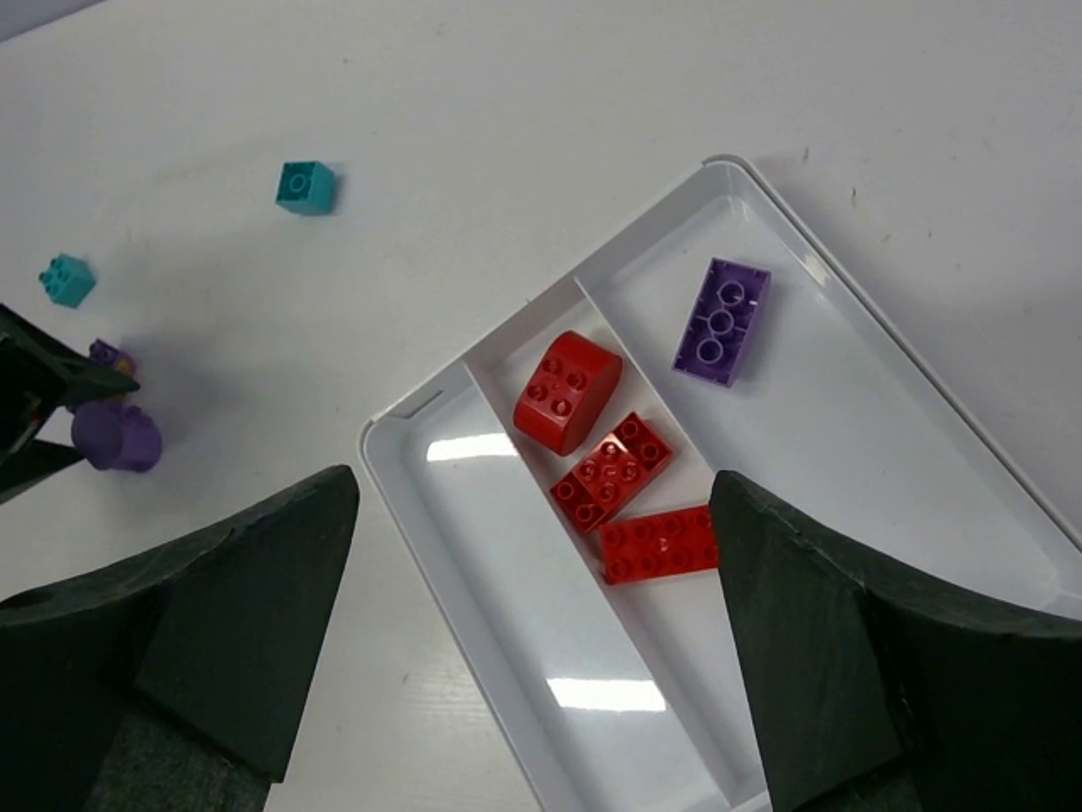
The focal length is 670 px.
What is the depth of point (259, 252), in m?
0.50
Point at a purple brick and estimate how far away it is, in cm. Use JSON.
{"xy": [712, 354], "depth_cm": 34.7}
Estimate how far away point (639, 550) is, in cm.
33.9
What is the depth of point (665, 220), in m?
0.37
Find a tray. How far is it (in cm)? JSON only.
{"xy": [614, 689], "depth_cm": 35.2}
